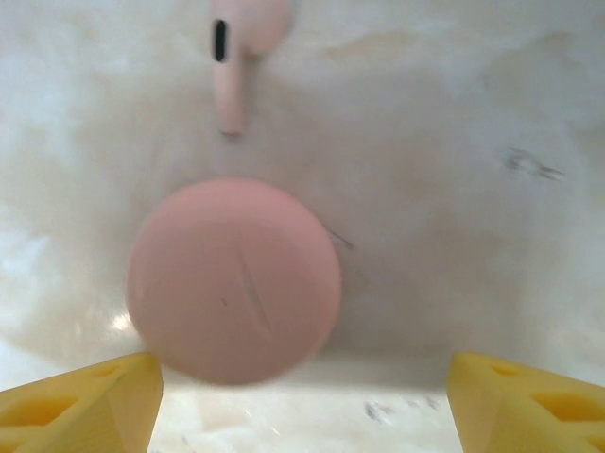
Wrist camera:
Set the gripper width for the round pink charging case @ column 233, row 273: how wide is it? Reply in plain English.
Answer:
To fit around the round pink charging case @ column 233, row 273, the fingers should spread 46 mm.
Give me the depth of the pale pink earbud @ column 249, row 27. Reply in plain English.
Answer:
The pale pink earbud @ column 249, row 27 sits 77 mm from the camera.
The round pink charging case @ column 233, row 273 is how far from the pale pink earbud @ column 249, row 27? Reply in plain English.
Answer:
A string stretched from the pale pink earbud @ column 249, row 27 to the round pink charging case @ column 233, row 273 would measure 51 mm.
